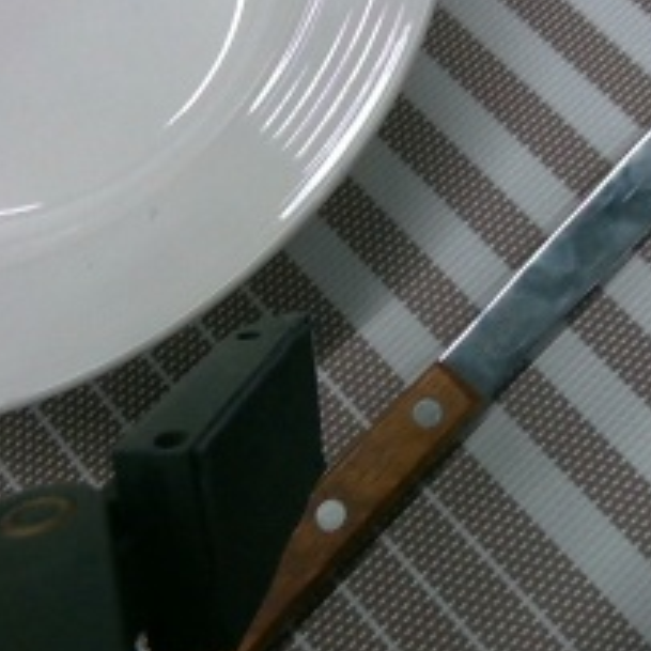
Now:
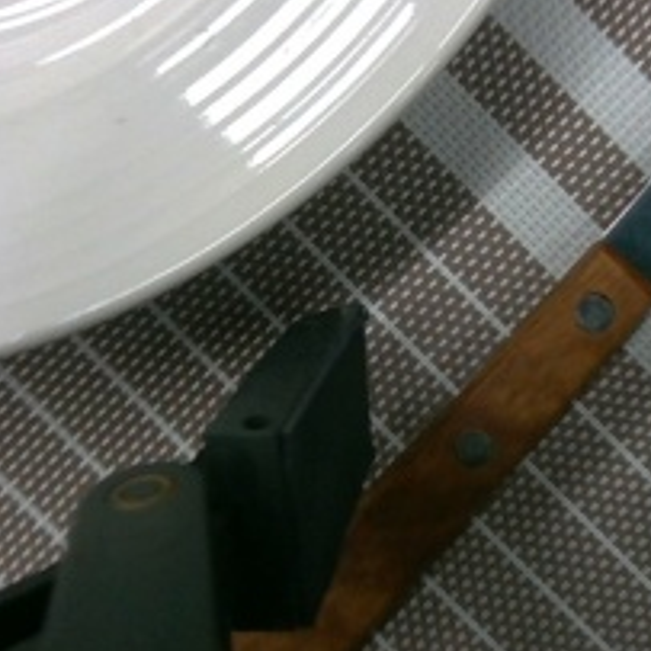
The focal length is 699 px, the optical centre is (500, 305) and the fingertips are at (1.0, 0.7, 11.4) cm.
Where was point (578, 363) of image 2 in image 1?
[412, 450]
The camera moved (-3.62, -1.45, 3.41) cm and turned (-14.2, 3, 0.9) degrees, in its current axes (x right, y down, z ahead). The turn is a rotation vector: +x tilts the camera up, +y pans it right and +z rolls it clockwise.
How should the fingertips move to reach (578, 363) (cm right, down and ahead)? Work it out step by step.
Match in image 1: (412, 450)
Lens distortion: small
With the camera's turn undone = (412, 450) rotated by (14.2, -3, -0.9) degrees = (377, 277)
Shift in x = 377 − 578 = -201 px
Pixels from centre = 377 − 500 = -123 px
Depth = (focal length × move right − pixels from centre × move ahead) / shift = (699 × (-3.62) − (-123) × 3.41) / (-201) = (-2530.38 − (-419.43)) / (-201) = -2110.95 / (-201) = 10.5 cm
Right of the camera = (x − centre x) × depth / focal length = (578 − 500) × 10.5 / 699 = 1.2 cm
Down from the camera = (y − centre y) × depth / focal length = (363 − 305) × 10.5 / 699 = 0.9 cm
Offset = (right, down, depth) − fingertips = (1.2, 0.9, 10.5) − (1.0, 0.7, 11.4) = (0.2, 0.2, -0.9) cm
Is that point where the fingertips would close? yes
